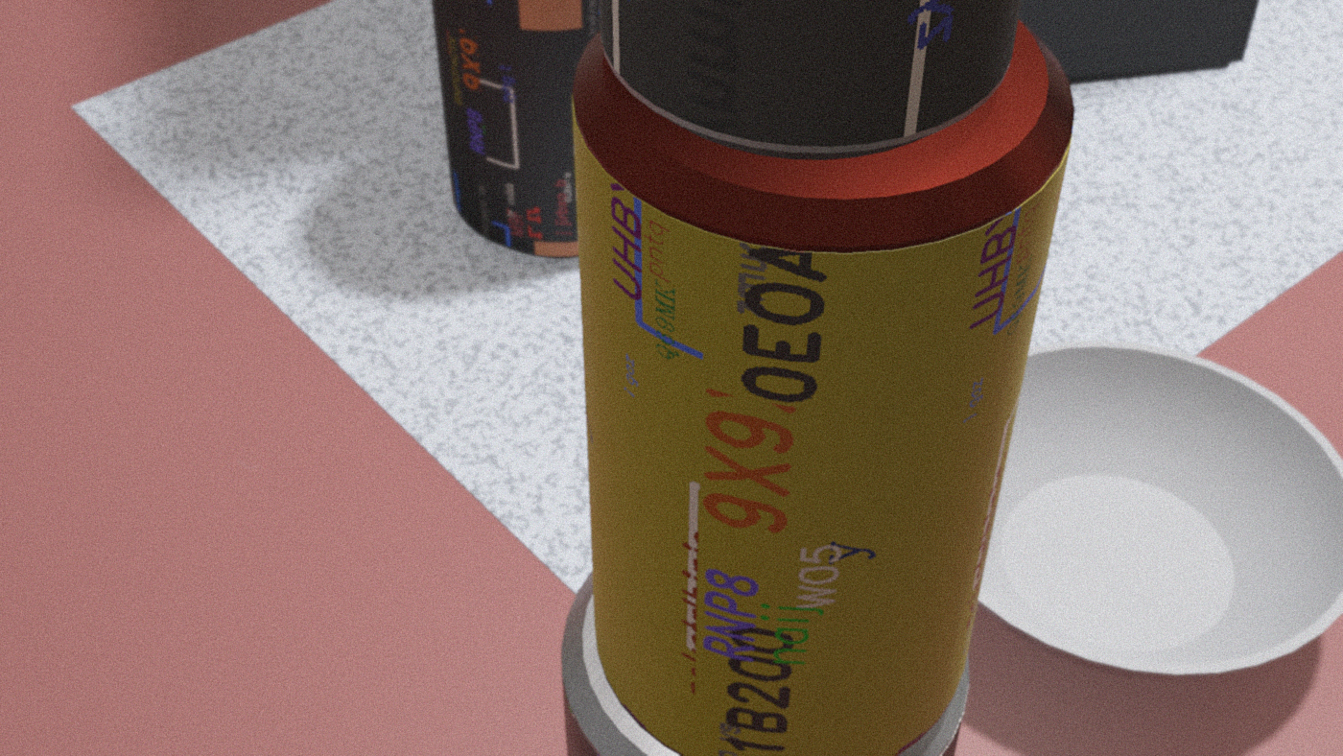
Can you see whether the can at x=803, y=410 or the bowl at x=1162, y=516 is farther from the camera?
The bowl.
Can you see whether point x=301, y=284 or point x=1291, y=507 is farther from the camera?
Point x=301, y=284.
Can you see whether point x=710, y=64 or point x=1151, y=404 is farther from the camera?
Point x=1151, y=404.
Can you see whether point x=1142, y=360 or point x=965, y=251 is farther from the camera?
Point x=1142, y=360.
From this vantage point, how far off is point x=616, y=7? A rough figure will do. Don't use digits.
Twenty-one centimetres.
